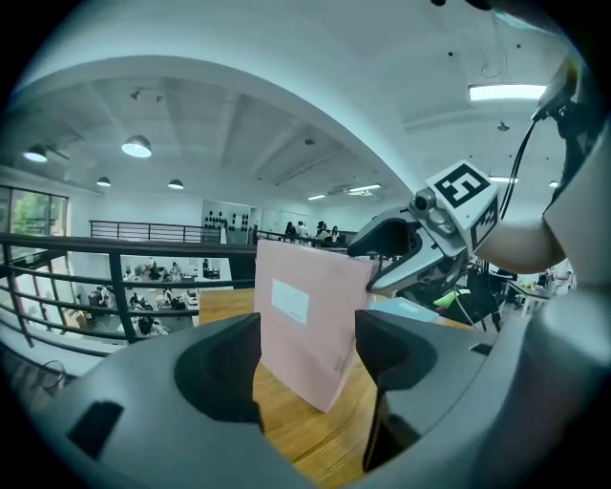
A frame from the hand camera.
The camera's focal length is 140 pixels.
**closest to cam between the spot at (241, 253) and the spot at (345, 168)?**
The spot at (241, 253)

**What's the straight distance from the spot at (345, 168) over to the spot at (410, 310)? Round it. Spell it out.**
One hundred eighty-seven inches

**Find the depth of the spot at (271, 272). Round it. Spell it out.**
Eleven inches

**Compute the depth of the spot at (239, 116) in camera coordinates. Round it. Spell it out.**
Ninety-four inches

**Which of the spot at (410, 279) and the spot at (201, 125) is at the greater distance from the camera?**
The spot at (201, 125)

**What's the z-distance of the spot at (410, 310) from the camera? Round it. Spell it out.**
Twenty-one inches

